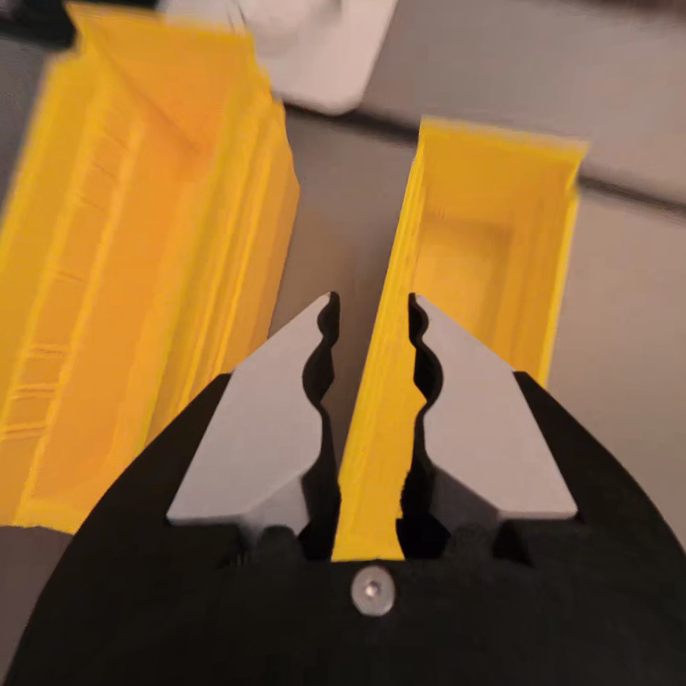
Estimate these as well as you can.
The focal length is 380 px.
Taking depth into account, pixel <364, 334> and pixel <49, 570> are 33.0 cm apart.
Taking depth into account, the single yellow bin seen at <489, 244> and pixel <368, 326> are 13.0 cm apart.
The depth at pixel <105, 355> is 28.0 cm.
